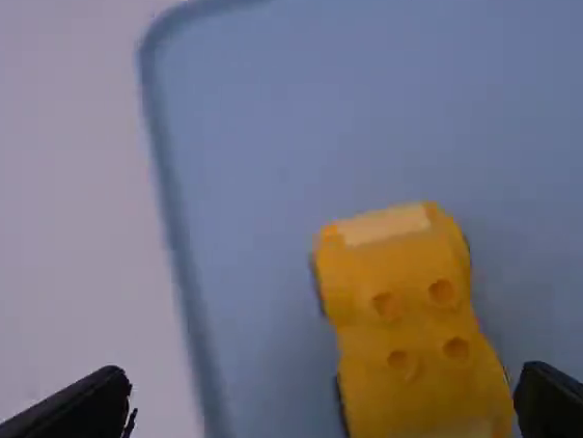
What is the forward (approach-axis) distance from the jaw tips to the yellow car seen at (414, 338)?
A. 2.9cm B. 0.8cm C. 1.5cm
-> A
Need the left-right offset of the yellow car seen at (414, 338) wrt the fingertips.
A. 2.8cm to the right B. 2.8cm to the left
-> A
